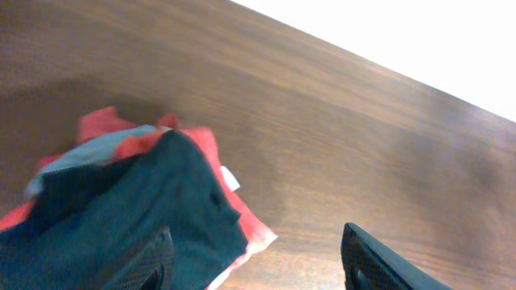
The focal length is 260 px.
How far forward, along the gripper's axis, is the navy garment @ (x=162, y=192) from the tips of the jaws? The axial distance from the jaws to the navy garment @ (x=162, y=192) is 0.120 m.
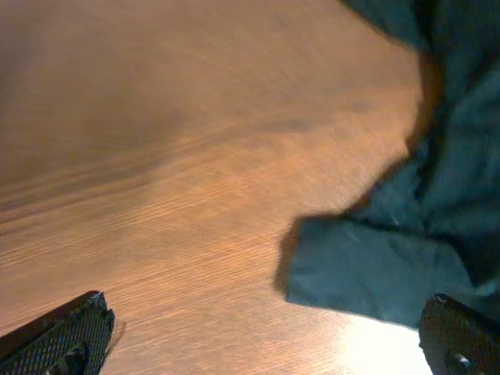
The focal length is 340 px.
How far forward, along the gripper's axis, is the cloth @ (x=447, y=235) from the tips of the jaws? The axial distance from the jaws to the cloth @ (x=447, y=235) is 0.144 m.
